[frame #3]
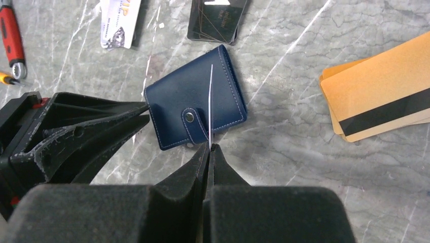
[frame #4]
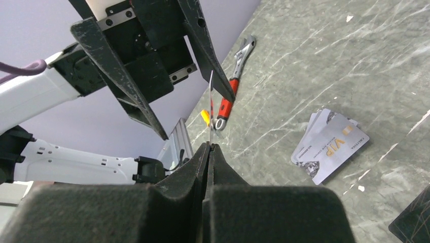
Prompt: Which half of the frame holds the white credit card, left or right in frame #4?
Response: Right.

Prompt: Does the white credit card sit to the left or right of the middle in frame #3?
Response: Left.

